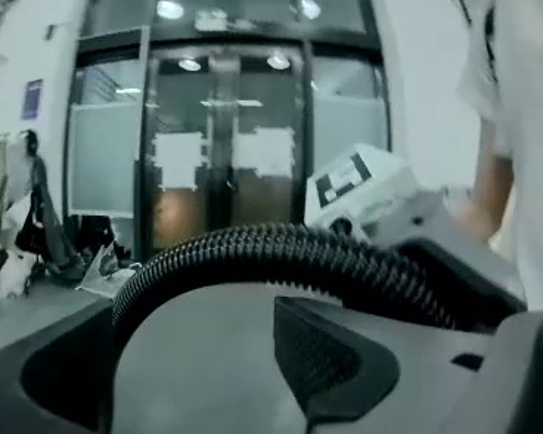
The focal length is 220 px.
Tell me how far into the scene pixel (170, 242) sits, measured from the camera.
7.1 feet

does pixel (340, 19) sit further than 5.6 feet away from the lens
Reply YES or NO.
YES

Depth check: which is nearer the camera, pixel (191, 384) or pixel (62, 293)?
Pixel (191, 384)

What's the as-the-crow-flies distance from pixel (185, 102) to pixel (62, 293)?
7.5 feet

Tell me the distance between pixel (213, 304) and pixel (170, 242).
2.6 feet

